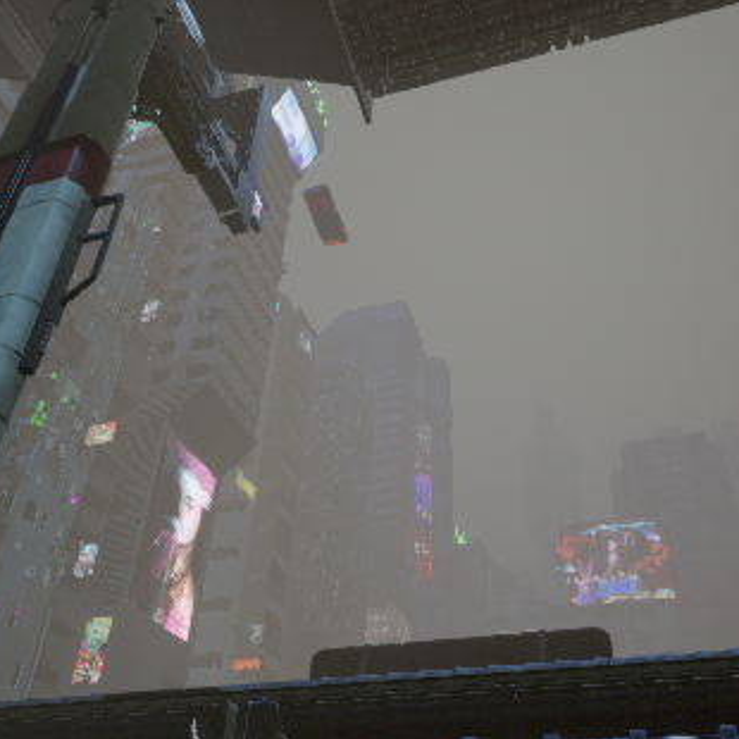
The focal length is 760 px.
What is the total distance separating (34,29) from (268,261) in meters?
47.8

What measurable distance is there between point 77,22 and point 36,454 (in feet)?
117

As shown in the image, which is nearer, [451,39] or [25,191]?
[25,191]

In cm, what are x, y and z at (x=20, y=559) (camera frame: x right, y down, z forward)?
(-2006, 1114, 4388)

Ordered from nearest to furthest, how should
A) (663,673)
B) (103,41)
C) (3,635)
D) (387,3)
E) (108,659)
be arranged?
(663,673)
(103,41)
(387,3)
(3,635)
(108,659)

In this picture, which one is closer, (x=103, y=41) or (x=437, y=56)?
(x=103, y=41)

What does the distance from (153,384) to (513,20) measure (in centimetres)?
4766

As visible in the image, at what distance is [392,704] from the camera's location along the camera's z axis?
12.8 m

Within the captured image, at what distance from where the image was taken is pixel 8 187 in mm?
12537

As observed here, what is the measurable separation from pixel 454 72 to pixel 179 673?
46.5 meters

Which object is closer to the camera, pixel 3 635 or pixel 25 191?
pixel 25 191

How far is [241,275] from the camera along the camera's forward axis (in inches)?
2783

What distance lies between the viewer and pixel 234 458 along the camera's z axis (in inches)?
2586

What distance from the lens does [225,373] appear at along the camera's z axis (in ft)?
208

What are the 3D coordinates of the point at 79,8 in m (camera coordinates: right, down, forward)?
(-5.94, -7.34, 16.73)

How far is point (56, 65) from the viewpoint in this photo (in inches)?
607

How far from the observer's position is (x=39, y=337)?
10558 mm

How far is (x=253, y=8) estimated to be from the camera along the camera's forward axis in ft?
77.0

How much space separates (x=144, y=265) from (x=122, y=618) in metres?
28.3

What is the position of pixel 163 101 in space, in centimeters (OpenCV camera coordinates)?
(-465, -597, 1815)

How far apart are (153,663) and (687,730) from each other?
4689 centimetres

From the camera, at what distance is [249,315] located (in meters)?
70.5

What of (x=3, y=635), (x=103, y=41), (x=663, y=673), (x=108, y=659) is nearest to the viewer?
(x=663, y=673)
